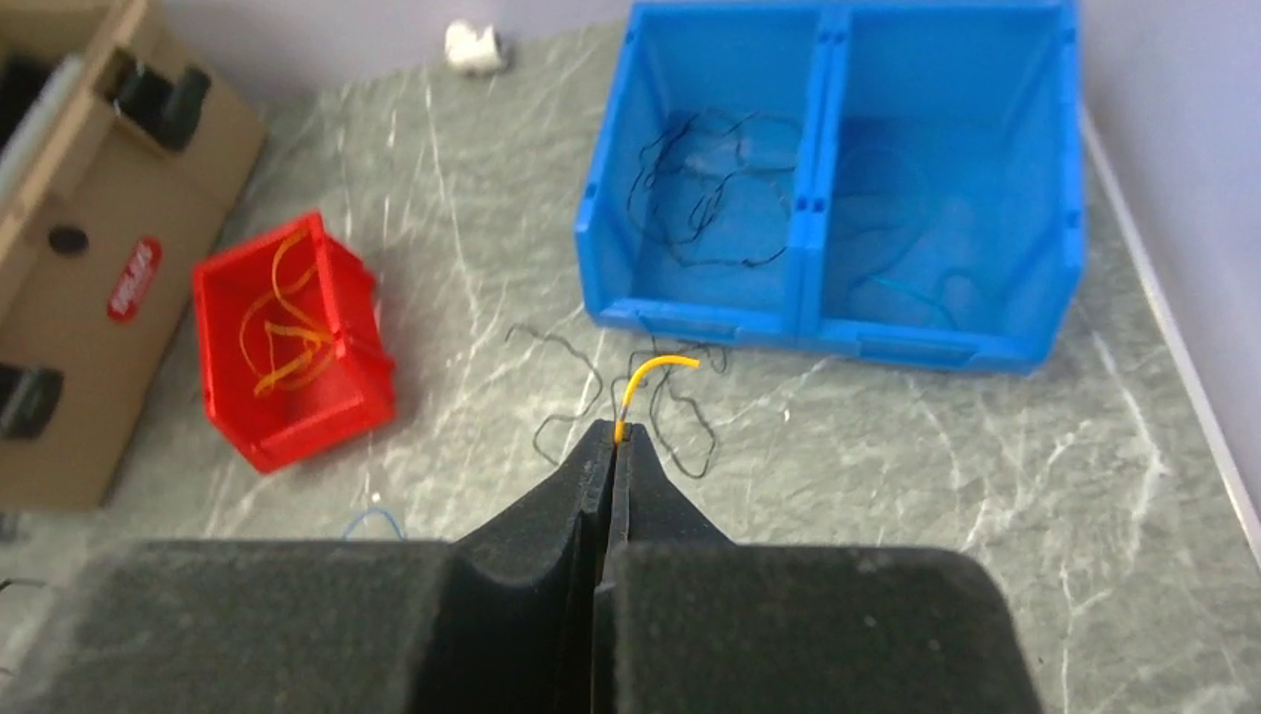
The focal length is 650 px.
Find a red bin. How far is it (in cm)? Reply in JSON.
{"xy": [295, 360], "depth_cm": 57.0}
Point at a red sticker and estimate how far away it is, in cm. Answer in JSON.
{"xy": [146, 256], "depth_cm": 56.4}
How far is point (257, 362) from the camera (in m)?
0.547
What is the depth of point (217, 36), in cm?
63.6
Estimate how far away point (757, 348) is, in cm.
49.5
